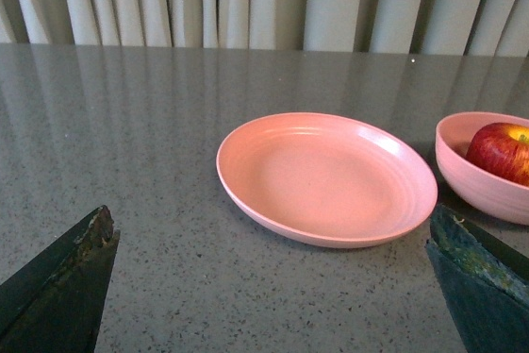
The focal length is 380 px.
1. Looking down the gripper's axis, how far ahead of the tips is the plate located at x=325, y=177? Round it.
Around 22 cm forward.
2. Operator check: the bowl located at x=467, y=177 left or right of TCP?
The answer is right.
3. Does aligning the hand with the plate located at x=325, y=177 involve moving right? Answer yes or no.
yes
4. How far in front of the end effector tip, along its axis, is the bowl located at x=467, y=177? Round it.
16 cm along the approach axis.
